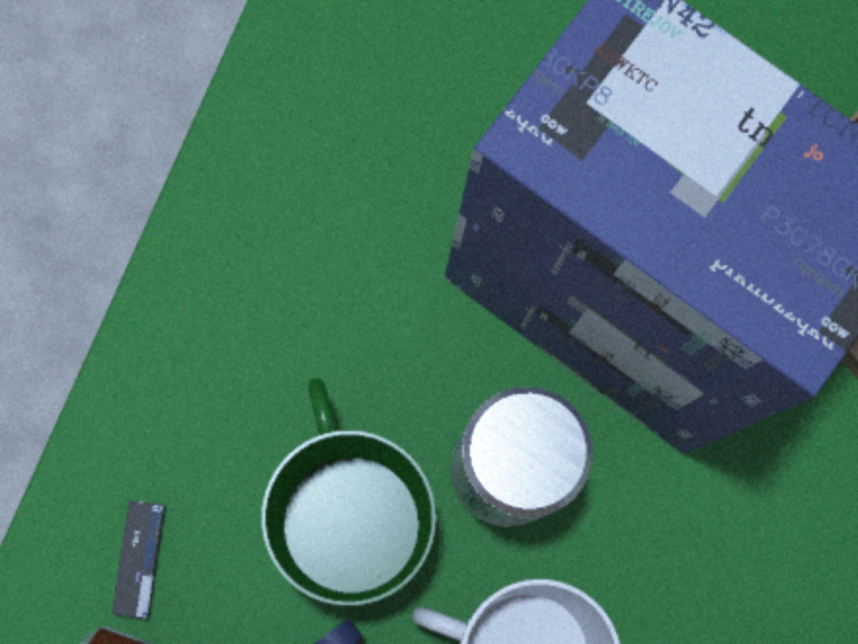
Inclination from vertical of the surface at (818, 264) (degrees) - 90 degrees
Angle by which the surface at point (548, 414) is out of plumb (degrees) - 90 degrees
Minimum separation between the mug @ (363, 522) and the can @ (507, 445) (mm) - 18 millimetres
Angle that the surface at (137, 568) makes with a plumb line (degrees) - 90 degrees
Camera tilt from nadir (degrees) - 11 degrees
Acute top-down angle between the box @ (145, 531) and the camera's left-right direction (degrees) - 83 degrees
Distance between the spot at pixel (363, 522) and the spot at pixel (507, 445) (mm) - 141 millimetres
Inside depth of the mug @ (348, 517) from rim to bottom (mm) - 89 millimetres
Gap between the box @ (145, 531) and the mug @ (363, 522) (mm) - 68 millimetres
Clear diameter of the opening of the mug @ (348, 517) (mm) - 87 millimetres
